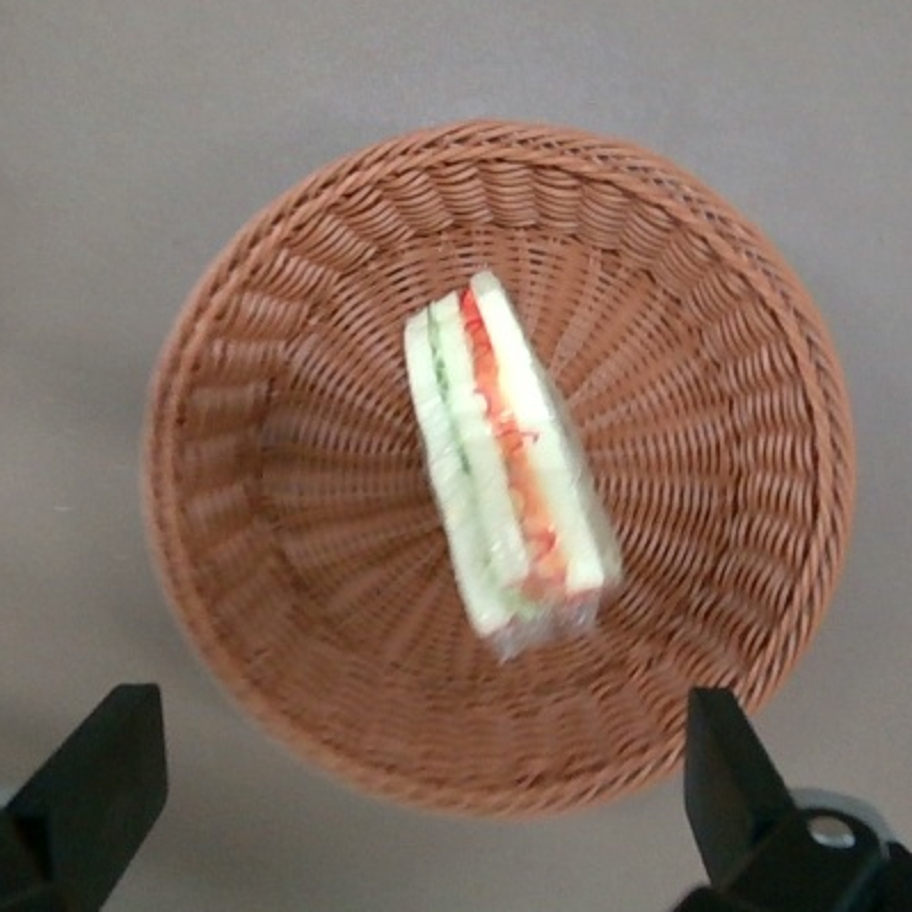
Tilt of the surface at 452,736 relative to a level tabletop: 55°
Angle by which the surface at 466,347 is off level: 54°
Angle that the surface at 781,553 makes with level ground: 64°
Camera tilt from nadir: 11°
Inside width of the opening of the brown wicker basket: 27.3 centimeters
